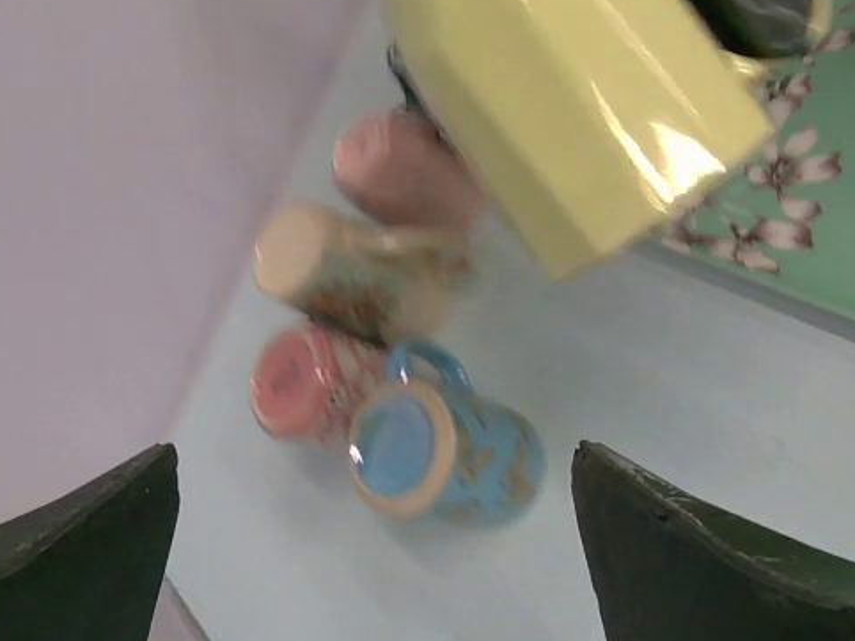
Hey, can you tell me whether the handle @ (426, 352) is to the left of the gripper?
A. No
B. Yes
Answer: A
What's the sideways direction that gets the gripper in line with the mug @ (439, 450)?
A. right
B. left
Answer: A
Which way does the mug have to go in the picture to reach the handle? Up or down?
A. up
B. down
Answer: A
